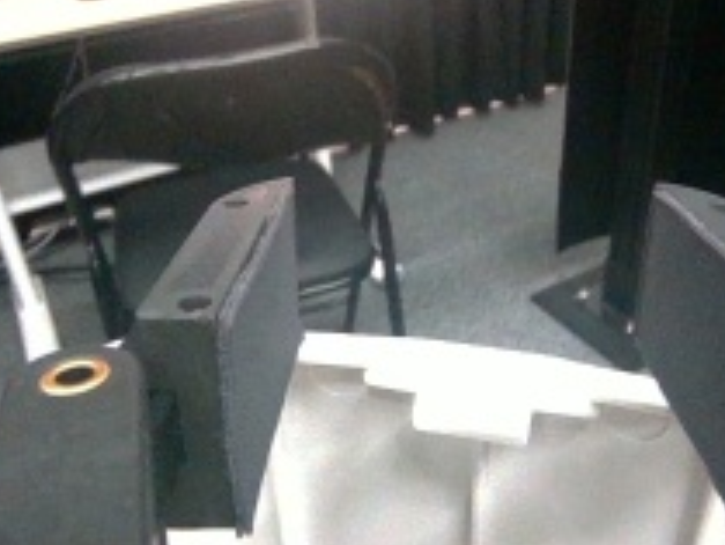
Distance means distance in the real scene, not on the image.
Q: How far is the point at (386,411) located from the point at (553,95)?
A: 2584 mm
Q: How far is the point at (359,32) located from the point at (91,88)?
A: 1394 mm
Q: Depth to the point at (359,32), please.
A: 2094 mm
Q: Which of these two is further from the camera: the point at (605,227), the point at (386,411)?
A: the point at (605,227)
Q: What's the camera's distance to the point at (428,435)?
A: 114 mm
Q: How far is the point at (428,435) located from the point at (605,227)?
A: 1576 mm
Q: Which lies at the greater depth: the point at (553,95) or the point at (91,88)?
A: the point at (553,95)
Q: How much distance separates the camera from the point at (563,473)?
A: 111 mm
